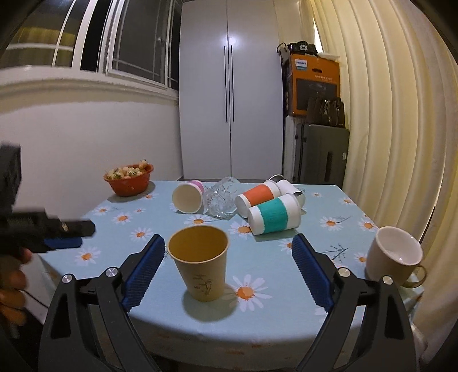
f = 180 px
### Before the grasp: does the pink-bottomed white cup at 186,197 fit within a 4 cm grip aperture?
no

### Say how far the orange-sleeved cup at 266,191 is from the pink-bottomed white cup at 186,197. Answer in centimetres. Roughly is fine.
18

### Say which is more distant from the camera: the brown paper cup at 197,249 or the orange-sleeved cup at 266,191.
orange-sleeved cup

